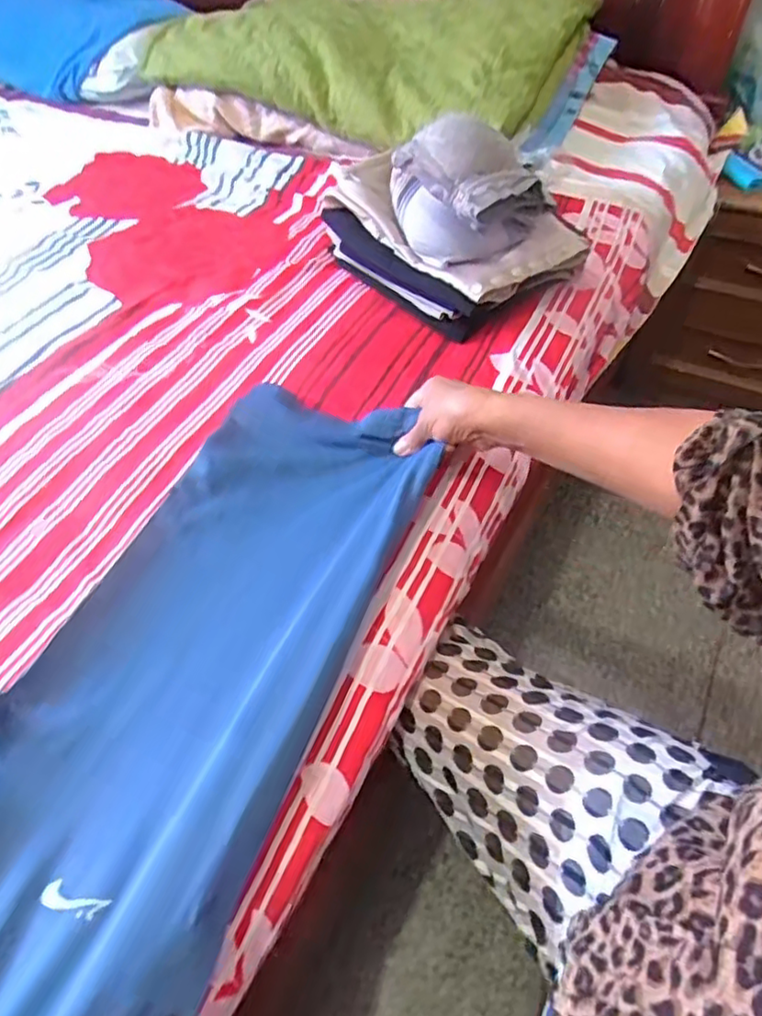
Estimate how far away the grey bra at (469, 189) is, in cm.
72.5
